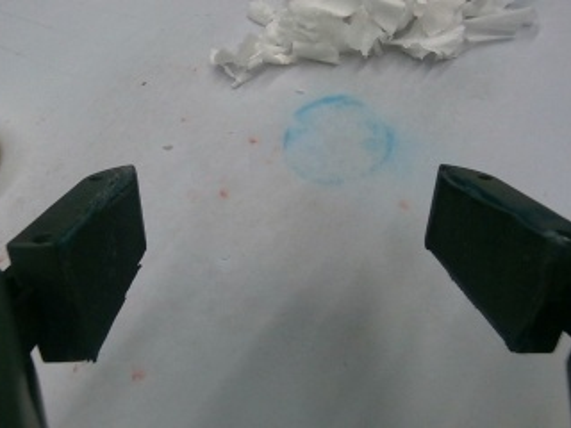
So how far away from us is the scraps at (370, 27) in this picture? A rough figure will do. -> 192 mm
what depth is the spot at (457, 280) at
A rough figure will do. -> 93 mm
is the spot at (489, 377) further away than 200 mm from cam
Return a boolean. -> false
